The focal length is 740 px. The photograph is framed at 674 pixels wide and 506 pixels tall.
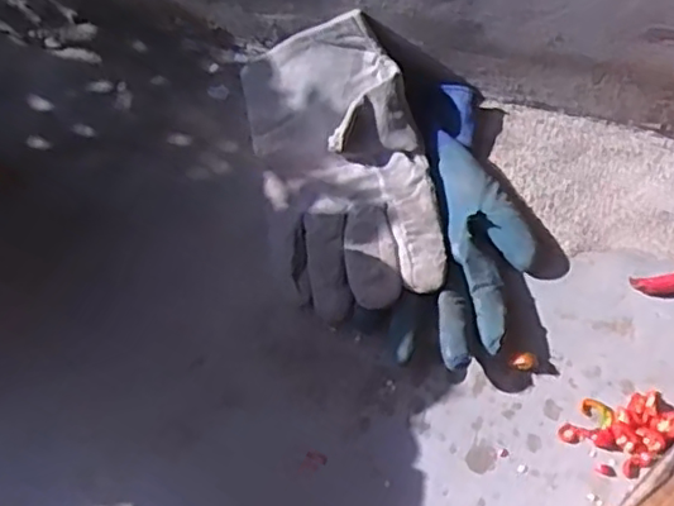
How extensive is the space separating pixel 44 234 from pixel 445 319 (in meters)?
0.321

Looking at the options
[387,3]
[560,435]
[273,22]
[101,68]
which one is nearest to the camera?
[560,435]

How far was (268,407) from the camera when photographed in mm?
520

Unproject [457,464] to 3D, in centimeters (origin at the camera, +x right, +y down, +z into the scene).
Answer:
(7.9, 13.9, 48.5)

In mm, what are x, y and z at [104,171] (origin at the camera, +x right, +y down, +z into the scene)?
(-188, -67, 624)

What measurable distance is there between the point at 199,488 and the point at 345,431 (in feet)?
0.354

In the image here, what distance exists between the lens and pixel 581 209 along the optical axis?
540 millimetres

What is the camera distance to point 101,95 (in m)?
0.651

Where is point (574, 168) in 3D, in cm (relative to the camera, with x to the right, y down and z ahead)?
(18.1, -6.4, 55.2)

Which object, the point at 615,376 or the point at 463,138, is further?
the point at 463,138

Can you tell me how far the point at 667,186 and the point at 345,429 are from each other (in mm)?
295

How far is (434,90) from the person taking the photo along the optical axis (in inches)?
22.12

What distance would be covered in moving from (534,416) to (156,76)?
418 millimetres

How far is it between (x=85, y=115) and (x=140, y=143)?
0.061 metres

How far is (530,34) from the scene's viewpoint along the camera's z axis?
0.509 m

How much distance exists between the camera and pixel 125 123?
0.639 metres

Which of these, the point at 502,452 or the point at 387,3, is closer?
the point at 502,452

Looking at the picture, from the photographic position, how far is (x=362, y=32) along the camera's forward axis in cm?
55.3

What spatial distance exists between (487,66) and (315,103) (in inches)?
5.37

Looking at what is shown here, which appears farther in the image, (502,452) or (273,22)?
(273,22)

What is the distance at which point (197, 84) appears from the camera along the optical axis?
2.096 ft

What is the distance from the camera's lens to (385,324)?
52.1cm

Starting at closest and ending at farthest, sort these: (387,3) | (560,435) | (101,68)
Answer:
(560,435)
(387,3)
(101,68)
